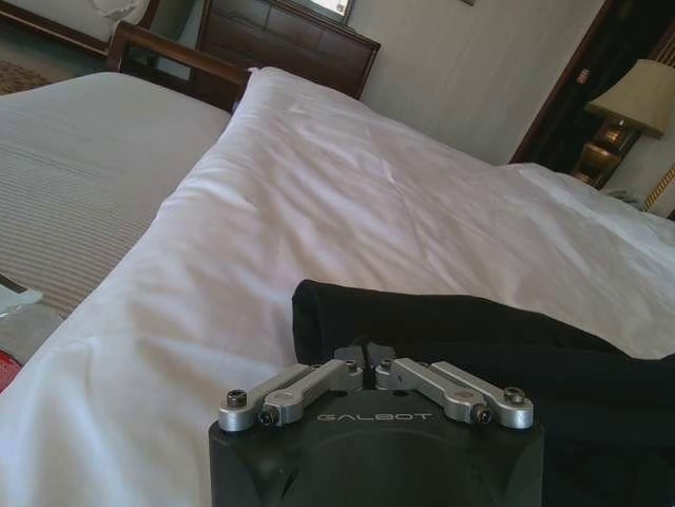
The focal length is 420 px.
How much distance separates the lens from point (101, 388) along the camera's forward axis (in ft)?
0.69

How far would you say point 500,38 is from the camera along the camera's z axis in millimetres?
3271

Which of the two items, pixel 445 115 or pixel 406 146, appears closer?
pixel 406 146

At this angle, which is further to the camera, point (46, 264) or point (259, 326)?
point (46, 264)

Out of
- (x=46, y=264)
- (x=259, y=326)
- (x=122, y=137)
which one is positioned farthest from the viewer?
(x=122, y=137)

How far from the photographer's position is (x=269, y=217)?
1.440 feet

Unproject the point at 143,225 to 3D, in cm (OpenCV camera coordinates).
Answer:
(-31.3, -5.2, 66.3)

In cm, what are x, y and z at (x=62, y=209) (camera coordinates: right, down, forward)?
(-40.7, -7.1, 60.7)

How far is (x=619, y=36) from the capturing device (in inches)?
123.73

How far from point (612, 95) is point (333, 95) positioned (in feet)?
5.89

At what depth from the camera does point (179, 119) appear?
1.18 m

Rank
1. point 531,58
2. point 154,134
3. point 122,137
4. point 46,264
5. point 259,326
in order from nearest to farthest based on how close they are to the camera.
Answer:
1. point 259,326
2. point 46,264
3. point 122,137
4. point 154,134
5. point 531,58

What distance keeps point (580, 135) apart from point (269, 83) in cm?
313.2

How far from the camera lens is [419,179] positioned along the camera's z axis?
863mm

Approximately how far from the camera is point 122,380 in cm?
21.5

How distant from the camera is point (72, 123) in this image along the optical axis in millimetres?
880

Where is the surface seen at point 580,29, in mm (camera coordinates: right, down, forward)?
(1915, -1816, 3275)

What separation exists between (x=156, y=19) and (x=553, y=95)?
3010 millimetres

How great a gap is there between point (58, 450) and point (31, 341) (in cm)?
20.8

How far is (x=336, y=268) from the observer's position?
398 millimetres

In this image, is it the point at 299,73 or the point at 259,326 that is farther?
the point at 299,73

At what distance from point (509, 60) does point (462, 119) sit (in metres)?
0.57

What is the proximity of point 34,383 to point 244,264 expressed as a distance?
165mm
